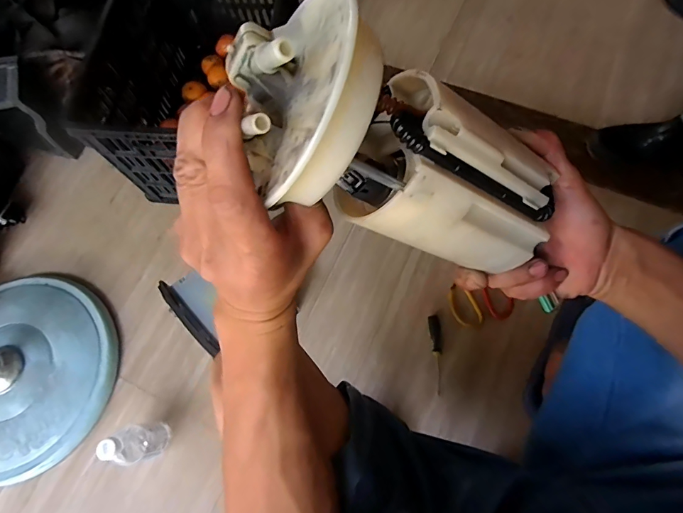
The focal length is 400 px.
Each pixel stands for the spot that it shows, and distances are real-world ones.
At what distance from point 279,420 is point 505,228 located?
0.20m

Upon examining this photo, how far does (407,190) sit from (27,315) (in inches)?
35.53

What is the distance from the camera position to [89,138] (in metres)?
0.71

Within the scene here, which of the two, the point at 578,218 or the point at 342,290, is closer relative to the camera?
the point at 578,218

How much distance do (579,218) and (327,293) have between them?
585 millimetres

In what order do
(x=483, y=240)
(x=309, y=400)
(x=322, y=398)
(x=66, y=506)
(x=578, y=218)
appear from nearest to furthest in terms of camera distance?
(x=483, y=240) → (x=578, y=218) → (x=309, y=400) → (x=322, y=398) → (x=66, y=506)

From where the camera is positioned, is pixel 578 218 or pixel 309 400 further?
pixel 309 400

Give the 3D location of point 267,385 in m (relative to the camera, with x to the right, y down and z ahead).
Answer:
(-0.050, 0.087, 0.268)

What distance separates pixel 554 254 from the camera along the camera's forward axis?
0.32 m

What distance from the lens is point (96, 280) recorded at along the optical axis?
0.86 meters

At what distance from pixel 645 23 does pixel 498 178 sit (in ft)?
3.70

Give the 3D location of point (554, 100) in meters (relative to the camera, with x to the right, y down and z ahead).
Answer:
(0.519, -0.379, 0.962)

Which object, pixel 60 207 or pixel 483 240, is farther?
pixel 60 207

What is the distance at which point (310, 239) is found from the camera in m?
0.23

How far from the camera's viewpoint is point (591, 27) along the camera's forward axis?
948mm

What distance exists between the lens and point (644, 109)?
960mm

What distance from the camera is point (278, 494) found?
0.27 metres

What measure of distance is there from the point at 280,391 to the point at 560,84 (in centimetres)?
102.1

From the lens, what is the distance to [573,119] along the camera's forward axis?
0.96 m

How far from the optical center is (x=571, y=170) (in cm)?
28.7

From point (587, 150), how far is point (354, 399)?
834mm

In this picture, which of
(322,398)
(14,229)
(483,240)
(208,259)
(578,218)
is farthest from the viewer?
(14,229)

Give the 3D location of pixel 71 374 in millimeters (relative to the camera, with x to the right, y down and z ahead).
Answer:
(-517, 225, 757)
